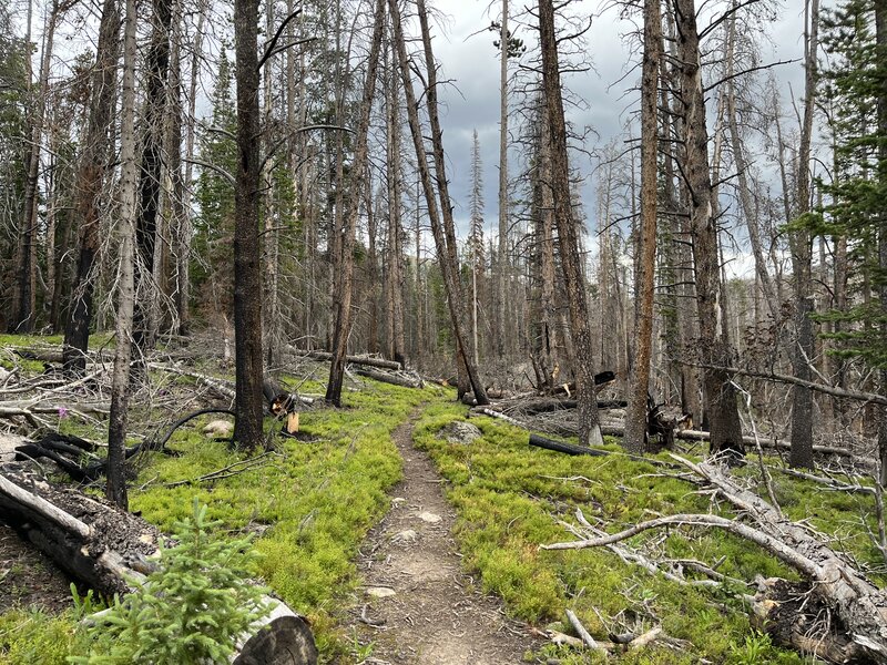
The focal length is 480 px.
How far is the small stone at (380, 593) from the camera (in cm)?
455.1
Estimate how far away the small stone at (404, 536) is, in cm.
574.2
